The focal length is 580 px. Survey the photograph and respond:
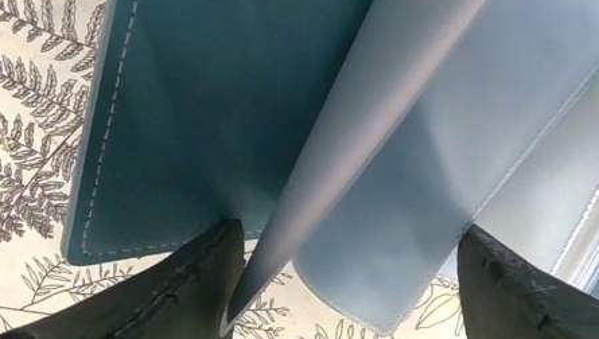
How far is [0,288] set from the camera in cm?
22.1

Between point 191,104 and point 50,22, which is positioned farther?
point 50,22

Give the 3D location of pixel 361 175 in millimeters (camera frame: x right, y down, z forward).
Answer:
(16, 2, 150)

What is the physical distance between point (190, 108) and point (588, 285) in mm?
116

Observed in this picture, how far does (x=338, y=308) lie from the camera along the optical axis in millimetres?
175

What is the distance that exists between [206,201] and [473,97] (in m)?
0.069

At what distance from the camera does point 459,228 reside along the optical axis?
0.502 ft

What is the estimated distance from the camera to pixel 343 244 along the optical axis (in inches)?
6.29

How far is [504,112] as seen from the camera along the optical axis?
0.140 metres

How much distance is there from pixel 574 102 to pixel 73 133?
14.8cm

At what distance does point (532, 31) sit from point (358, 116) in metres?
0.046

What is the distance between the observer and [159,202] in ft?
0.428

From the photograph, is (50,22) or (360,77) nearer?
(360,77)

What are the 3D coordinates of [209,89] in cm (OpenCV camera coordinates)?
(-1.8, -1.6, 12.1)

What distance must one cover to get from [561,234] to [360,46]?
2.89 inches

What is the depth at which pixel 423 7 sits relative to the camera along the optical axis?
13.1 cm

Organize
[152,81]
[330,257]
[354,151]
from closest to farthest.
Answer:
[152,81] → [354,151] → [330,257]

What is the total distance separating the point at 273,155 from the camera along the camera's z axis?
144 millimetres

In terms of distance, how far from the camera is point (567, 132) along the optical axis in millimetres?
141

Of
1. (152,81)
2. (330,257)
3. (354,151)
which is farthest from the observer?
(330,257)

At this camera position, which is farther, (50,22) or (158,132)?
(50,22)

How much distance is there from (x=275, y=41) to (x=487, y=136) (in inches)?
2.31

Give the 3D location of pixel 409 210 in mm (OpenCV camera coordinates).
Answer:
(29, 11, 152)
